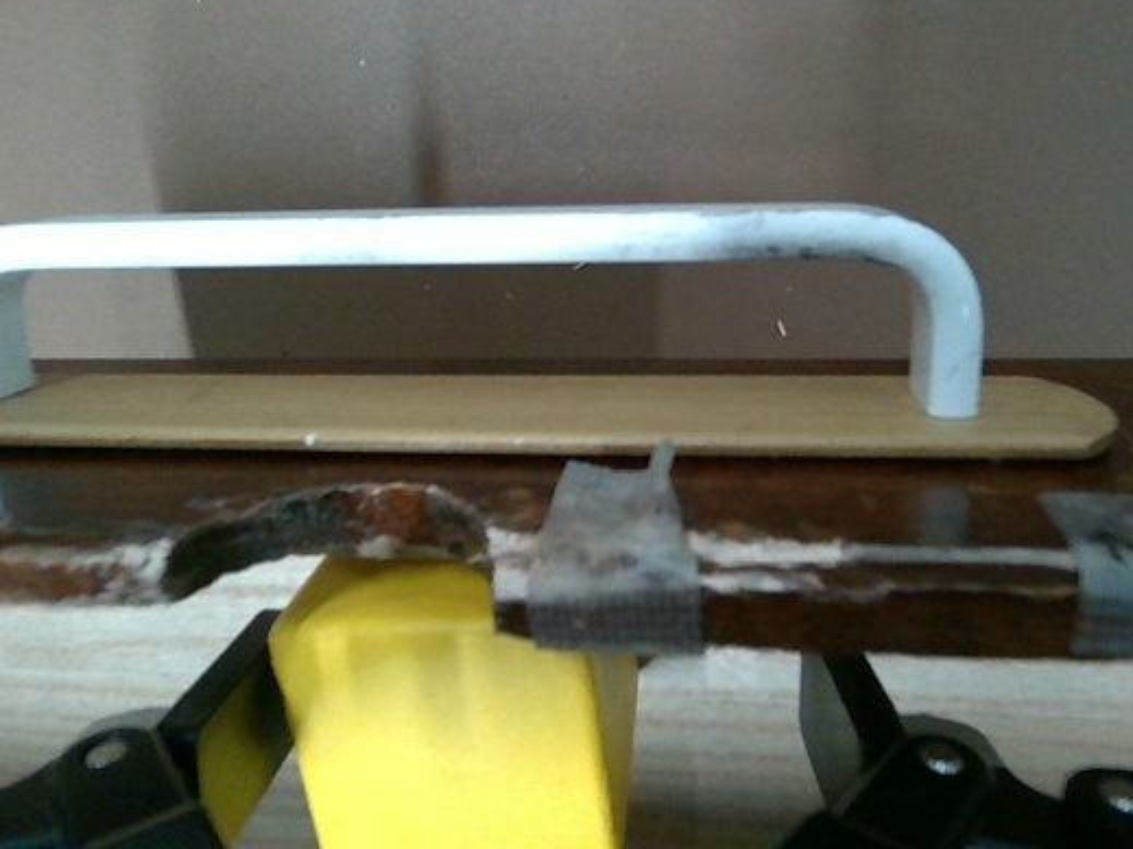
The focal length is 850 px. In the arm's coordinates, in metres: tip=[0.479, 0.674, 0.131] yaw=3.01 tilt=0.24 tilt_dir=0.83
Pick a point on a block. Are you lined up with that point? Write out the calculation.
Block: at (448, 706)
Spot straight below the gripper: (560, 635)
Gap right in the image ≈ -0.010 m
Gap up in the image ≈ 0.014 m (measured parallel to the ground, though from here the point appears below the landing spot)
Image right, in the arm's axes = (cos(yaw), sin(yaw)) = (cos(3.01), sin(3.01)) = (-0.991, 0.131)
Image up, in the arm's axes = (-sin(yaw), cos(yaw)) = (-0.131, -0.991)
Move = gap right * image right + gap up * image up = -0.010 * (-0.991, 0.131) + 0.014 * (-0.131, -0.991) = (0.008, -0.015) m
New position = tip + move = (0.479, 0.674) + (0.008, -0.015) = (0.487, 0.659) m
Distance to move = sqrt(0.008^2 + (-0.015)^2) = 0.017 m
Lined up (within 0.02 m)? 0.017 < 0.02, so yes
